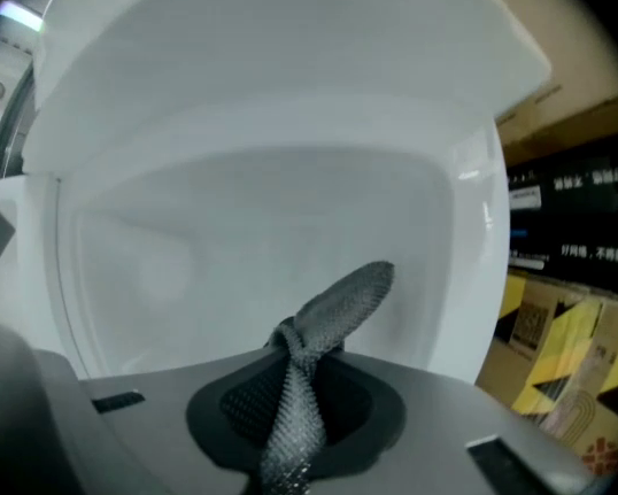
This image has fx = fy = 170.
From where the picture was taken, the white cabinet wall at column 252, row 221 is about 22.0 cm away.
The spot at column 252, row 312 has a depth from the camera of 21.7 cm.
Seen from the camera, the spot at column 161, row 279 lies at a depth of 20.6 cm.
